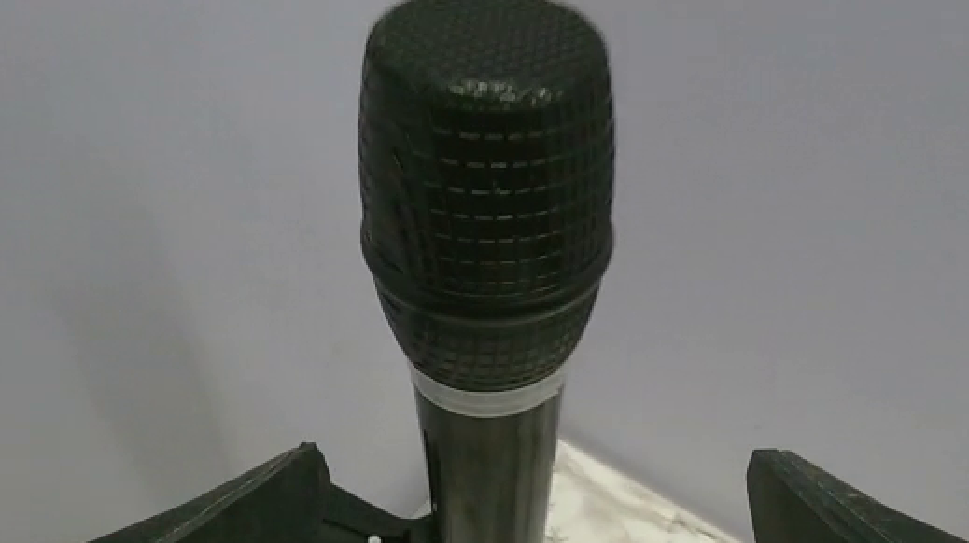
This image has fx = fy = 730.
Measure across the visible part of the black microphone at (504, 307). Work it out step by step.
True size: about 3.6 cm
Edges: (383, 307), (592, 307)
Size in pixels = 592 - 383 = 209 px
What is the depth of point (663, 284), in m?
0.50
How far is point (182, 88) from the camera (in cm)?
22.5
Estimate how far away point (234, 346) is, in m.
0.31
